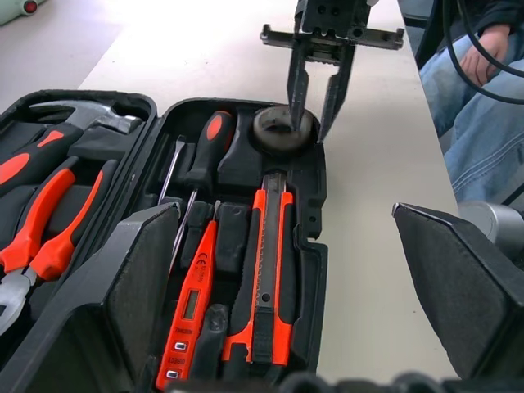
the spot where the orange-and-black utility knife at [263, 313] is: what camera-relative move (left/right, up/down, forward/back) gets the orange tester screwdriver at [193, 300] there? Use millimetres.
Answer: right 41 mm; down 6 mm; back 4 mm
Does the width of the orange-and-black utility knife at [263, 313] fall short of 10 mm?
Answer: no
